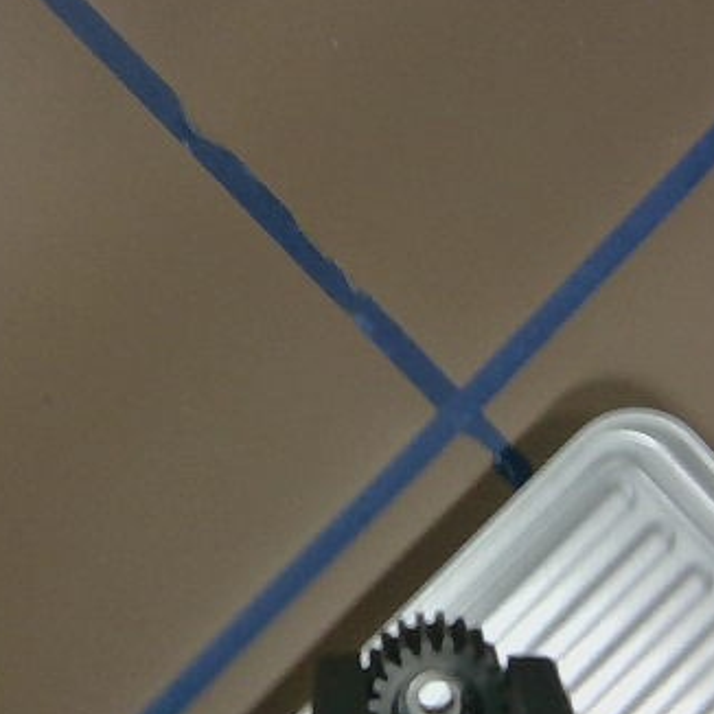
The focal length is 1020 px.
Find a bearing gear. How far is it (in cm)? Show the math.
Position in the image: (434, 673)
Edges: (371, 699), (502, 690)
Apparent size = sqrt((502 - 371)**2 + (699 - 690)**2) = 131 px
Real size ~ 1.9 cm
Depth = focal length * real size / apparent size = 1020 * 1.9 / 131 = 14.8 cm
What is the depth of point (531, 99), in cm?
33.4
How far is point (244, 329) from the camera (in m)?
0.331
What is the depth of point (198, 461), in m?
0.332
